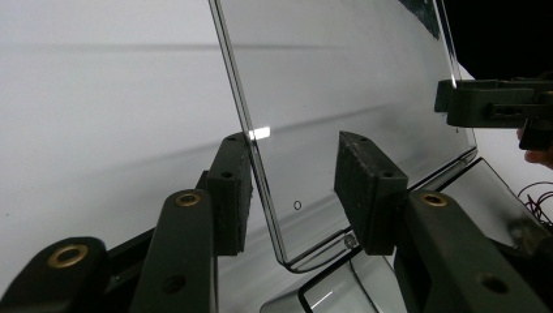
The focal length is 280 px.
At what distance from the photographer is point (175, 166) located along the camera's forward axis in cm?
14.1

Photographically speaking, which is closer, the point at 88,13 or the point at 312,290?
the point at 312,290

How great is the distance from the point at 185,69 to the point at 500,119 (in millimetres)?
198

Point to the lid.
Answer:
[339, 98]

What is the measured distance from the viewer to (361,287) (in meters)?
0.147

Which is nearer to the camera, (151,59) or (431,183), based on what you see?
(431,183)

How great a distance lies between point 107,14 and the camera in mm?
178

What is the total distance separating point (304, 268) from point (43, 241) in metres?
0.094

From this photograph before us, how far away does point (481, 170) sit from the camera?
0.188m

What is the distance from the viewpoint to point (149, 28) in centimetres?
18.8

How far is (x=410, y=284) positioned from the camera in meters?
0.063

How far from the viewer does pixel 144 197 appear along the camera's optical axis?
0.126m

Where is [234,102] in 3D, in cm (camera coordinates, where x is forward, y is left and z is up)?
(18.5, 2.7, 3.5)

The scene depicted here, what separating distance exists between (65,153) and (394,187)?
0.131 meters

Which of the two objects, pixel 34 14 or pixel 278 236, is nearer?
pixel 278 236

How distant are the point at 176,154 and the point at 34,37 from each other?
0.096 metres

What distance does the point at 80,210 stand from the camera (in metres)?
0.112

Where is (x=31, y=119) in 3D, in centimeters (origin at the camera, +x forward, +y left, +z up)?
(12.3, 10.7, 1.6)
